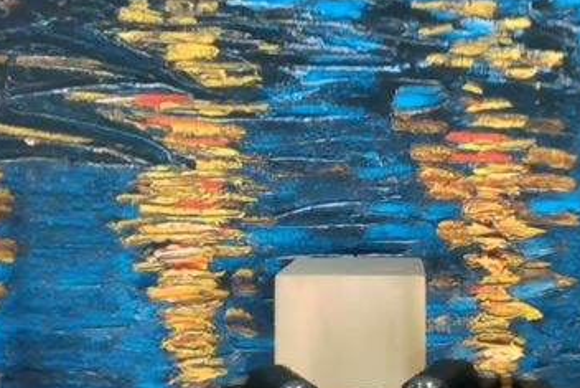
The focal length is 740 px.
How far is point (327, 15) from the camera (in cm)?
34.3
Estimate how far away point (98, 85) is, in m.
0.348
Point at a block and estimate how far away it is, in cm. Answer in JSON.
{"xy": [350, 299], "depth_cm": 28.7}
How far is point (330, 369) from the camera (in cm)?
28.7
